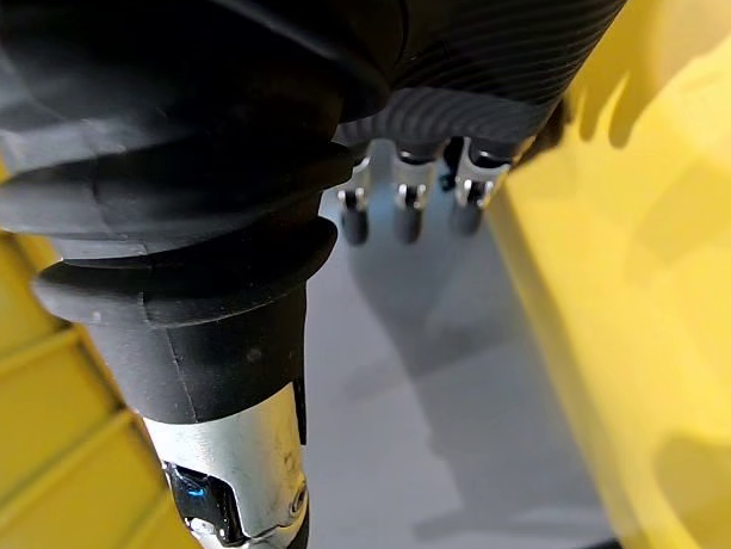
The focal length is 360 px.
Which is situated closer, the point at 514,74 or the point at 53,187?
the point at 53,187

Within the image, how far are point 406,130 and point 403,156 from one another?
1.88 inches

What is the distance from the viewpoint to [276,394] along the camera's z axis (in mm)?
102

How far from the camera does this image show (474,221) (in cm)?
19.1

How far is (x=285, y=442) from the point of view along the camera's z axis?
10.9cm

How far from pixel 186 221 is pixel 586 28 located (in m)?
0.094

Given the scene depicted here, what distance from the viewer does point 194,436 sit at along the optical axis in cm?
9.4

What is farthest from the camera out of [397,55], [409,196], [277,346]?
[409,196]

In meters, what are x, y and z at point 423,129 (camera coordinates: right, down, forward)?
(0.017, -0.043, 0.109)

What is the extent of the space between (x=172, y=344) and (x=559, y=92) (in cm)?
11.9

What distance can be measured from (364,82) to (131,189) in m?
0.041

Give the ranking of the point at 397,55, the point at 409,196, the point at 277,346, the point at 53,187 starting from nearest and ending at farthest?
the point at 53,187 → the point at 397,55 → the point at 277,346 → the point at 409,196

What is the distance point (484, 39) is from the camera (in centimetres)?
7.9

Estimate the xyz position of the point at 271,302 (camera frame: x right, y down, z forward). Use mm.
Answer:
(-19, 6, 72)

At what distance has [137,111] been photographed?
0.046 metres

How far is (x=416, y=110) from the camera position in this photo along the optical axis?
10.0 cm

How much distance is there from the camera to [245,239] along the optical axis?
6.4 cm

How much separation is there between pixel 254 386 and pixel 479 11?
10.1cm

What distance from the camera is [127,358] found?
74 millimetres

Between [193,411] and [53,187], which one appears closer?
[53,187]

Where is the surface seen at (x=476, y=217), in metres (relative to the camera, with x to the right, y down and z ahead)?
(0.057, -0.029, 0.189)

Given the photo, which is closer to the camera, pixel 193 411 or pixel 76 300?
pixel 76 300
